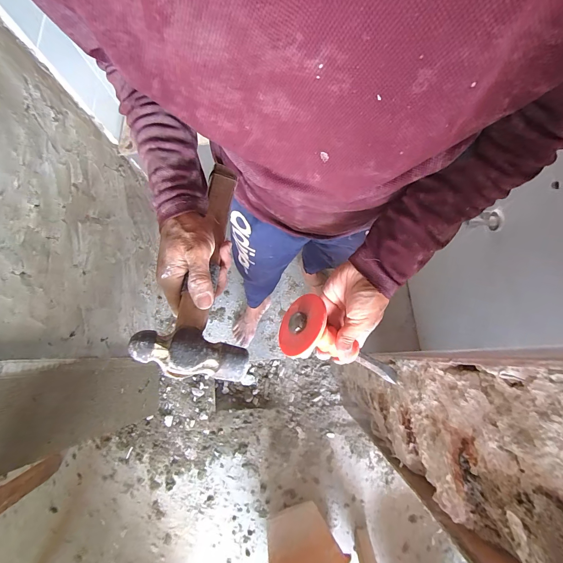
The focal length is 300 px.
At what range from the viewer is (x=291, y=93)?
0.691 ft

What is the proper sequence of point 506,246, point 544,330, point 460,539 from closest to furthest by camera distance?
1. point 460,539
2. point 544,330
3. point 506,246

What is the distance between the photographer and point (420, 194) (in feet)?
1.067

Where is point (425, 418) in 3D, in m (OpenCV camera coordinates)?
(0.174, 0.165, 0.382)

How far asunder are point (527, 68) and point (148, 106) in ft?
1.088

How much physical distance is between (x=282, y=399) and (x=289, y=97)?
107.7 centimetres

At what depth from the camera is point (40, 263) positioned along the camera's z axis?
2.195ft

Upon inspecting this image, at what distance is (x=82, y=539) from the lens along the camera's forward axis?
104.7cm

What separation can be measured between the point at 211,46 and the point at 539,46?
191 mm

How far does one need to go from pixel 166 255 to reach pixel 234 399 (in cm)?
97.7

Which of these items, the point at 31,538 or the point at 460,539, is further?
the point at 31,538

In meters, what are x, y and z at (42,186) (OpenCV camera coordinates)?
(-0.562, -0.226, 0.679)

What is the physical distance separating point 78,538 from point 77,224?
107.1 cm

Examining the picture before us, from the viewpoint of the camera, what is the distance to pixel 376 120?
208 millimetres

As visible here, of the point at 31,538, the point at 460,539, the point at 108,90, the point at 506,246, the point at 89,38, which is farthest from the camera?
the point at 31,538

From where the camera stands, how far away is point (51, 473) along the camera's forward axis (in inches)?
40.84

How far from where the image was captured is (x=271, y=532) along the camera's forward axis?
95.1cm

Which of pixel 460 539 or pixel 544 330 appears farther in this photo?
pixel 544 330

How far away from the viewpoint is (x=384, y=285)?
0.344m

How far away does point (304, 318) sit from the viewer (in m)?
0.352

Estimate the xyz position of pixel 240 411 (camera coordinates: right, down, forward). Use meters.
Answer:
(-0.154, 0.474, 1.130)

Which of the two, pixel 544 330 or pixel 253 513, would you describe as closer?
pixel 544 330

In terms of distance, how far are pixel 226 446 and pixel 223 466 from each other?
0.218ft
